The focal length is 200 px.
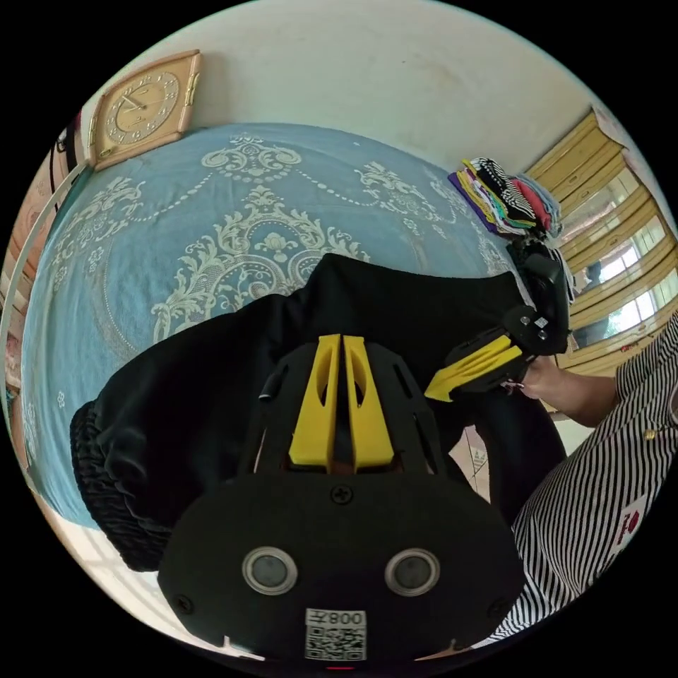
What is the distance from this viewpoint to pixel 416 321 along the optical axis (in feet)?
0.989

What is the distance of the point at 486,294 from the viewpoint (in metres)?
0.425

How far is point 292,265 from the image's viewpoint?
0.279 m

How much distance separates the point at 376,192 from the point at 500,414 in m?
0.629

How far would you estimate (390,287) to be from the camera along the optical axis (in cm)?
29.3

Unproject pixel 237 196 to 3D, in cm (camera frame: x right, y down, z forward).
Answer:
(-19.9, -28.2, 28.1)

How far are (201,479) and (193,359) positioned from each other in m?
0.124

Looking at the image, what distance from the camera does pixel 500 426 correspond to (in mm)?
355

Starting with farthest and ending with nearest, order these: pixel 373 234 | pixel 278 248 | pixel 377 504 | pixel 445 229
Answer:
pixel 445 229, pixel 373 234, pixel 278 248, pixel 377 504

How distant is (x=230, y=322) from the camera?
0.193 metres

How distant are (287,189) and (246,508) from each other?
0.474 m

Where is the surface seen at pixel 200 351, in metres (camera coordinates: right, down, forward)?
(-0.140, 0.005, 0.167)

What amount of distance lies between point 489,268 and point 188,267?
2.604 ft

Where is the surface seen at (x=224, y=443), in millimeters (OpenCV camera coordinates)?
(-120, 99, 166)

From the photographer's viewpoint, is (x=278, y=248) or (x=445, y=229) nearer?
(x=278, y=248)

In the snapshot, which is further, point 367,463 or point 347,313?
point 347,313

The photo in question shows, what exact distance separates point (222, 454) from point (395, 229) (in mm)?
503

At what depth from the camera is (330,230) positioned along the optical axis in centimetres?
32.7

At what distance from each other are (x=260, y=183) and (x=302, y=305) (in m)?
0.316

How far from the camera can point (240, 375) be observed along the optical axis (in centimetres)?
19.2

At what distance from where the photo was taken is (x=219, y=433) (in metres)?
0.167

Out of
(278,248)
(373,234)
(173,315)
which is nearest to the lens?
(173,315)

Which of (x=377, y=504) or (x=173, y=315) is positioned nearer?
(x=377, y=504)
